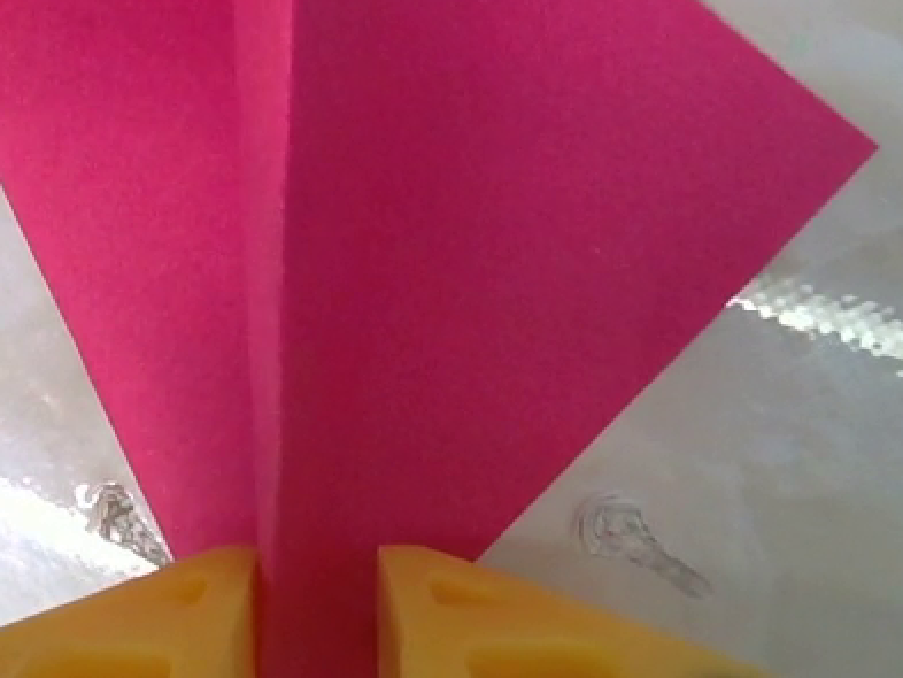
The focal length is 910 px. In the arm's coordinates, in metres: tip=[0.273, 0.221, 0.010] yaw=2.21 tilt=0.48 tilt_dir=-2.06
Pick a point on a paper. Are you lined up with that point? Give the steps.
Paper: pixel (387, 168)
Going straight down, the gripper lands at: (325, 585)
Error right in the picture ≈ 0.007 m
Error up in the picture ≈ 0.043 m
Picture right, in the arm's axes = (cos(yaw), sin(yaw)) = (cos(2.21), sin(2.21)) = (-0.597, 0.803)
Picture up, in the arm's axes = (-sin(yaw), cos(yaw)) = (-0.803, -0.597)
Move = error right × picture right + error up × picture up = 0.007 × (-0.597, 0.803) + 0.043 × (-0.803, -0.597) = (-0.039, -0.020) m
Target = tip + move = (0.273, 0.221) + (-0.039, -0.020) = (0.234, 0.201) m
Distance to move = √((-0.039)² + (-0.020)²) = 0.044 m
Lined up (within 0.02 m)? 0.044 ≥ 0.02, so no
